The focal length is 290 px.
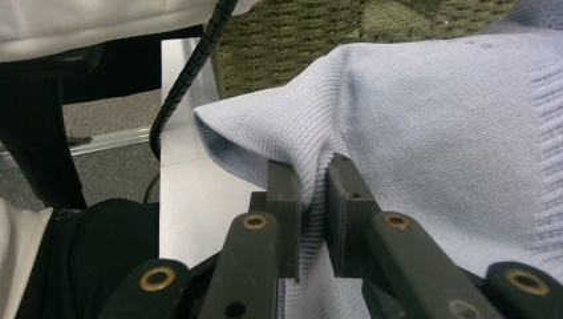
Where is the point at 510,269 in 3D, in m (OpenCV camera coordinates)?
(0.046, 0.022, 0.057)

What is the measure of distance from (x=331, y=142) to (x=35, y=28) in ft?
0.949

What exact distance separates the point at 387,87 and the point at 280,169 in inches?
2.72

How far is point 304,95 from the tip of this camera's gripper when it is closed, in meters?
0.031

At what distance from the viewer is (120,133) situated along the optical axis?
124.8 centimetres

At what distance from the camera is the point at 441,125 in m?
0.114

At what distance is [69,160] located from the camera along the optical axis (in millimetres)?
409

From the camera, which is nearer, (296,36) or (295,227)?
(295,227)

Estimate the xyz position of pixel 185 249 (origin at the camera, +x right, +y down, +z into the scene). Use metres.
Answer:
(-0.070, 0.066, 0.210)

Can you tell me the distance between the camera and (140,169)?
1.129m

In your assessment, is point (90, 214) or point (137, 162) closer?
point (90, 214)

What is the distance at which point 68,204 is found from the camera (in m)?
0.430

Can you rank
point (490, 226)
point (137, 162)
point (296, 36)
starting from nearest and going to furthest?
point (490, 226)
point (296, 36)
point (137, 162)

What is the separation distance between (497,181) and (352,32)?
22.2cm

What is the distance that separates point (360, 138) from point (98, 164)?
127.0 cm

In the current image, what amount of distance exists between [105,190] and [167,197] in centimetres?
99.8

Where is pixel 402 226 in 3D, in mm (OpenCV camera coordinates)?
(29, 16, 68)

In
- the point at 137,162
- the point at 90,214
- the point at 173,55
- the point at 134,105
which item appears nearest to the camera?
the point at 90,214

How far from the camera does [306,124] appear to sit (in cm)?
9.6

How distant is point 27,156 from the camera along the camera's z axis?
14.71 inches

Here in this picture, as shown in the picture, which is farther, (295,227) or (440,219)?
(440,219)

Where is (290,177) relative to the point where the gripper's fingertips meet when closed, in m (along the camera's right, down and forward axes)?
(-0.006, -0.001, -0.025)

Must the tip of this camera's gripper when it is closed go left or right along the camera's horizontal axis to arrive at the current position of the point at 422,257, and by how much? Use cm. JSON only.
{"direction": "right", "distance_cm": 2.0}

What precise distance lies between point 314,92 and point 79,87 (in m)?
1.315

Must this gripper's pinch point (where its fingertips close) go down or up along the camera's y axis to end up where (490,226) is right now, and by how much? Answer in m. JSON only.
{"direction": "down", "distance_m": 0.019}

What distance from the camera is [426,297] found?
0.158ft

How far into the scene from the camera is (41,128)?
14.22 inches
